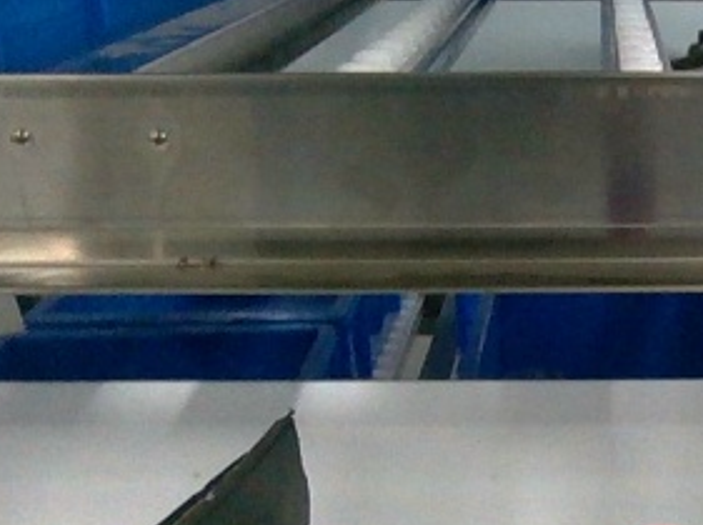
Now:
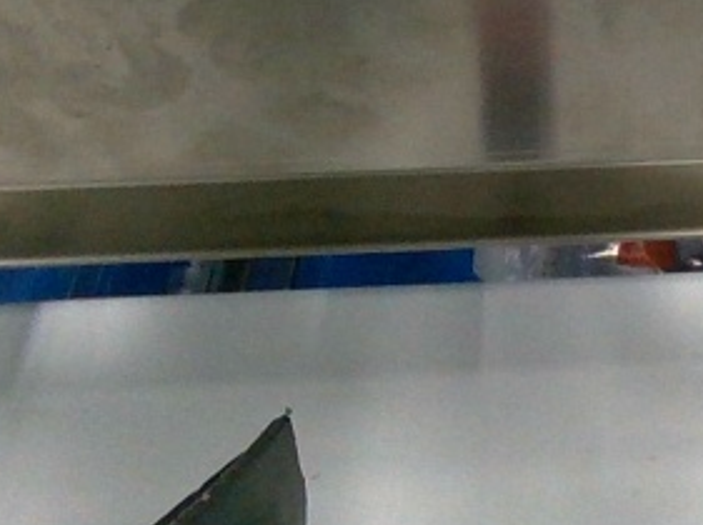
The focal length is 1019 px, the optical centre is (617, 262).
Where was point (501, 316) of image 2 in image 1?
[624, 395]
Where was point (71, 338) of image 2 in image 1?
[326, 399]
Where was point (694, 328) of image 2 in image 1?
out of view
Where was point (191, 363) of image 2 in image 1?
[406, 415]
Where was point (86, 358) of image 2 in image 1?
[333, 411]
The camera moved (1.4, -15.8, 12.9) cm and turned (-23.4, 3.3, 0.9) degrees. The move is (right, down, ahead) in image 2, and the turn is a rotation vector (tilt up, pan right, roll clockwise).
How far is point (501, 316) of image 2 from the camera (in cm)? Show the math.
Match in image 1: (624, 395)
Lens distortion: small
With the camera's turn undone = (624, 395) rotated by (23.4, -3.3, -0.9) degrees = (562, -29)
Disparity in y = -29 − 316 = -345 px
Pixels from centre = -29 − 262 = -291 px
Depth = (focal length × move down − pixels from centre × move ahead) / disparity = (1019 × (-15.8) − (-291) × 12.9) / (-345) = (-16100.2 − (-3753.9)) / (-345) = -12346.3 / (-345) = 35.8 cm
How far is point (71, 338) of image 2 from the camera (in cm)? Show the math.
Match in image 1: (326, 399)
Lens distortion: small
With the camera's turn undone = (326, 399) rotated by (23.4, -3.3, -0.9) degrees = (250, -21)
Disparity in y = -21 − 338 = -359 px
Pixels from centre = -21 − 262 = -283 px
Depth = (focal length × move down − pixels from centre × move ahead) / disparity = (1019 × (-15.8) − (-283) × 12.9) / (-359) = (-16100.2 − (-3650.7)) / (-359) = -12449.5 / (-359) = 34.7 cm
